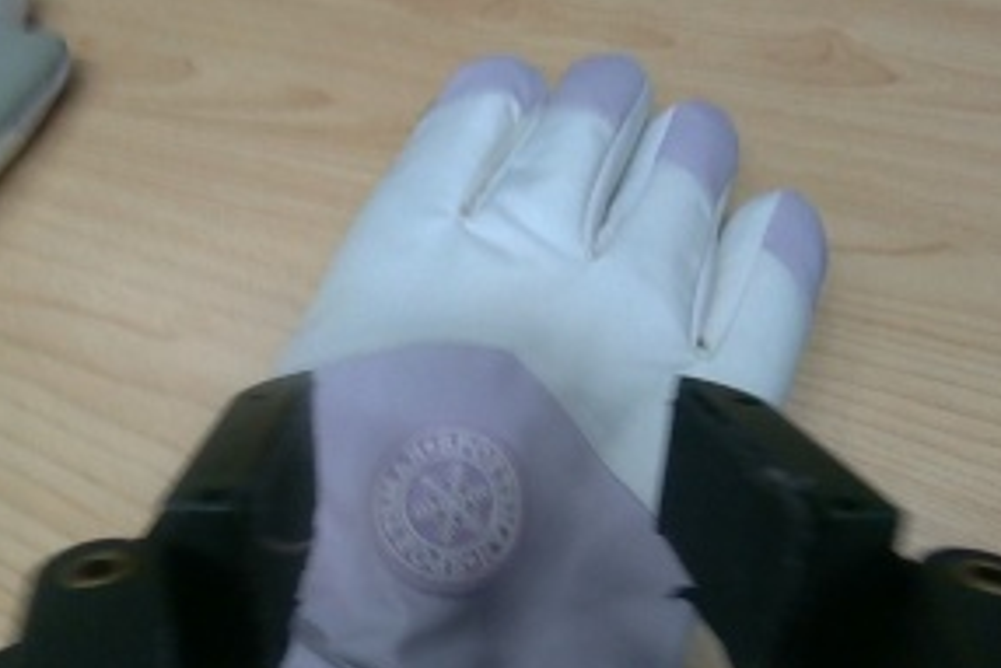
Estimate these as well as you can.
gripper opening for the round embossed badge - 25 millimeters
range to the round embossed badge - 126 millimeters
